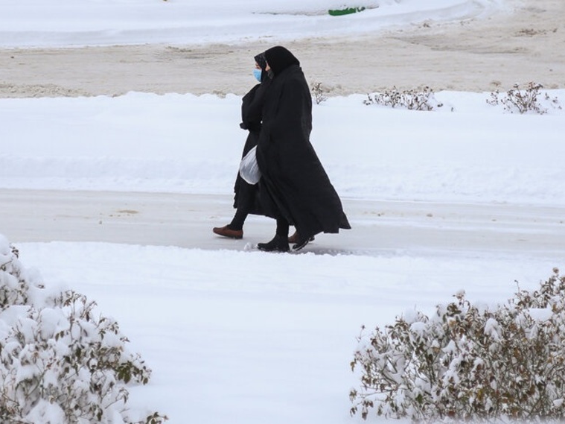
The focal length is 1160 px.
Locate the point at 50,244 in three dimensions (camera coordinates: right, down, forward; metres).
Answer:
(-1.71, 0.24, 8.66)

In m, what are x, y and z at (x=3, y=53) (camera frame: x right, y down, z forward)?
(-6.41, -3.65, 27.12)

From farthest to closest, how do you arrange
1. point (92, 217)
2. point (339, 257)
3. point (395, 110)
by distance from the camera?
point (395, 110) > point (92, 217) > point (339, 257)

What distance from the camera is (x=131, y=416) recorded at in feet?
14.7

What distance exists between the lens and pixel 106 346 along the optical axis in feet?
15.5

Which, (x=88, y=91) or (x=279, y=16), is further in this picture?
(x=279, y=16)

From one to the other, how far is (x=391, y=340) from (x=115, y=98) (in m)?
13.0

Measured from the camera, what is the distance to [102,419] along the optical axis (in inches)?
162

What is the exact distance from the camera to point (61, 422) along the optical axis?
389 centimetres

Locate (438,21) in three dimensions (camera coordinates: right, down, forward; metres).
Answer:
(4.30, -5.27, 31.93)

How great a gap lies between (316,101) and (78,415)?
44.7 ft

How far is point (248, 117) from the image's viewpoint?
8880 millimetres

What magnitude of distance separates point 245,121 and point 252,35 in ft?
70.0

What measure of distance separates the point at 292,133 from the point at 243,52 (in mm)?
18850

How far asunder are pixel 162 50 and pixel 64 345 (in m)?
23.8

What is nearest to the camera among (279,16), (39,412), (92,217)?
(39,412)

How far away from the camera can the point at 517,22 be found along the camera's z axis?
104ft

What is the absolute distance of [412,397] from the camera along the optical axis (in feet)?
14.6

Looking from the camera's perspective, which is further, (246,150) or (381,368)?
(246,150)

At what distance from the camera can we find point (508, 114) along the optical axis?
1659 centimetres

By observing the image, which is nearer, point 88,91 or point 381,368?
point 381,368

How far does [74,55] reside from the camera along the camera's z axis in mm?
26761

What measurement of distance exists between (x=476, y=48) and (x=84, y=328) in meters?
24.0
